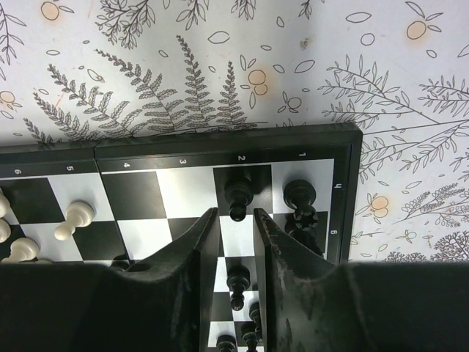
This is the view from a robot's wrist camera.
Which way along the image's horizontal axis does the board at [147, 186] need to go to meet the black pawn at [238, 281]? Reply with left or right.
right
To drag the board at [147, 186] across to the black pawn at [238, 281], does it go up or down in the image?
down
